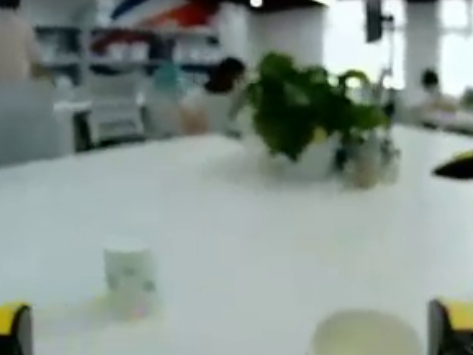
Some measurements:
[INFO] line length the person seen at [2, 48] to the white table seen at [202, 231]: 2132 millimetres.
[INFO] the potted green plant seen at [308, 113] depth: 773 millimetres.
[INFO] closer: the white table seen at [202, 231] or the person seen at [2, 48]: The white table.
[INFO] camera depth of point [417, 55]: 4733 millimetres.
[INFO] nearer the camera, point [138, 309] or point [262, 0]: Point [138, 309].
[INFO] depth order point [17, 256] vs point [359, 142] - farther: Point [359, 142].
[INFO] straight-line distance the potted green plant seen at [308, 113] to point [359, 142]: 147 millimetres.
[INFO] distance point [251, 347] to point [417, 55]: 5663 millimetres.
